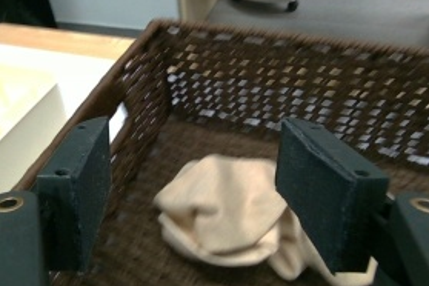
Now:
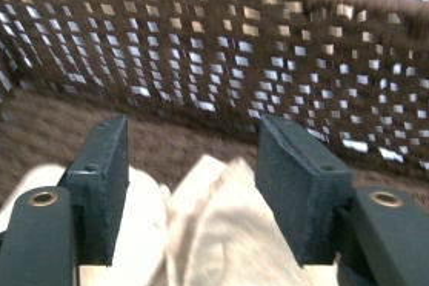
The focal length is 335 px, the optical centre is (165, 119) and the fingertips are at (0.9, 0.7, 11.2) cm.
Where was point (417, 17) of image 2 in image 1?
out of view
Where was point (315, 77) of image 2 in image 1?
[382, 103]
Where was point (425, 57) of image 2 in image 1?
out of view
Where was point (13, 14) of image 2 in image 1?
[179, 67]
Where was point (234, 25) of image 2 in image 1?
[326, 69]
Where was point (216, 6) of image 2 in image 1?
[315, 58]
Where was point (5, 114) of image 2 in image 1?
[160, 134]
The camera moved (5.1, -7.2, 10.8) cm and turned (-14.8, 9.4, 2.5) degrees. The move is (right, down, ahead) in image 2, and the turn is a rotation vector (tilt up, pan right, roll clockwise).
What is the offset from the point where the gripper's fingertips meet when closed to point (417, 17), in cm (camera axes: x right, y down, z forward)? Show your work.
Match in image 1: out of view, so can't triangulate
Depth by eye: about 13.6 cm
Right of the camera: about 10.4 cm
Down from the camera: about -4.2 cm
Offset = (right, down, depth) - fingertips = (10.4, -4.2, 13.6) - (0.9, 0.7, 11.2) = (9.5, -4.9, 2.4) cm
Is that point where the fingertips would close? no
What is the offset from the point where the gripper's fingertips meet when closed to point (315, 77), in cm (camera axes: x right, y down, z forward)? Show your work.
Match in image 1: (382, 103)
Lens distortion: small
Without the rotation = (382, 103) rotated by (14.8, -9.4, -2.5) degrees = (316, 10)
Shift in y = 10 - 77 = -67 px
Pixels from centre = 10 - 119 = -109 px
Depth = (focal length * move down - pixels from centre * move ahead) / shift = (335 * (-7.2) - (-109) * 10.8) / (-67) = (-2412 - (-1177.2)) / (-67) = -1234.8 / (-67) = 18.4 cm
Right of the camera = (x - centre x) * depth / focal length = (315 - 165) * 18.4 / 335 = 8.2 cm
Down from the camera = (y - centre y) * depth / focal length = (77 - 119) * 18.4 / 335 = -2.3 cm
Offset = (right, down, depth) - fingertips = (8.2, -2.3, 18.4) - (0.9, 0.7, 11.2) = (7.3, -3.0, 7.2) cm
Is that point where the fingertips would close? no
